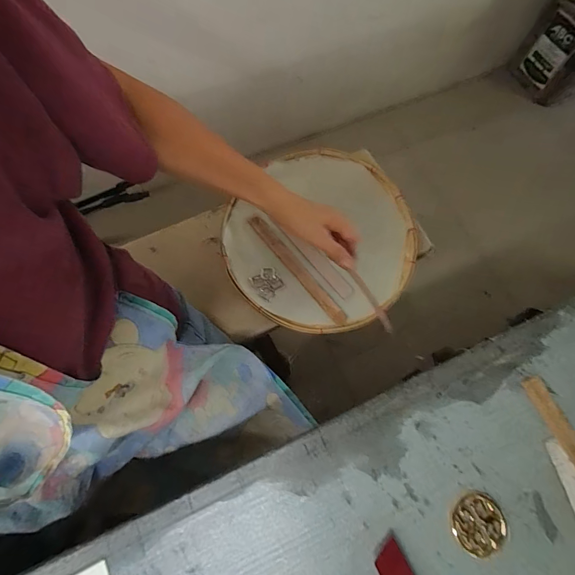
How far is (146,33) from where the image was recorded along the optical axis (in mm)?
780

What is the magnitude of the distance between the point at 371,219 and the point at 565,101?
1238 millimetres

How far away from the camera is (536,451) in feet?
1.09

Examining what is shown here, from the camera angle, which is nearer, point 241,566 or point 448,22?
point 241,566

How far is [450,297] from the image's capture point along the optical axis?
1.10m

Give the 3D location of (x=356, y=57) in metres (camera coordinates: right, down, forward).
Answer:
(0.224, -0.746, 1.135)

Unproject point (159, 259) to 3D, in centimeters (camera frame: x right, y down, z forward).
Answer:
(-22.0, -5.1, 63.5)

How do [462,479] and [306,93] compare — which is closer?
[462,479]

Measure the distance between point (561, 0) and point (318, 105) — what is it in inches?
33.15

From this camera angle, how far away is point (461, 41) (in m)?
1.16

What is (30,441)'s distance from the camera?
0.27 meters

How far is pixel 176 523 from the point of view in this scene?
0.31 meters

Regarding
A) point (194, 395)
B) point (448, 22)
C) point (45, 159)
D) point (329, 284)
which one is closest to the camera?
point (45, 159)

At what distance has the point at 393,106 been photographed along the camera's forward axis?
1332 mm

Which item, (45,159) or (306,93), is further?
(306,93)

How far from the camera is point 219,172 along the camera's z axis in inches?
15.77

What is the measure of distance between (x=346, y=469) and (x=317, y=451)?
3.0cm

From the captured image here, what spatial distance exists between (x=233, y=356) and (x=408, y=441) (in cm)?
24.7

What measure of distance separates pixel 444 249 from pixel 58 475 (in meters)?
1.09

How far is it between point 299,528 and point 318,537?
1.7 centimetres

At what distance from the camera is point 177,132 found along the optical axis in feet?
1.20

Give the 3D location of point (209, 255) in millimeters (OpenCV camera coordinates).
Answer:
(-135, -58, 643)

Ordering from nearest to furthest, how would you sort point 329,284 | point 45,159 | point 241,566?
point 45,159 < point 241,566 < point 329,284
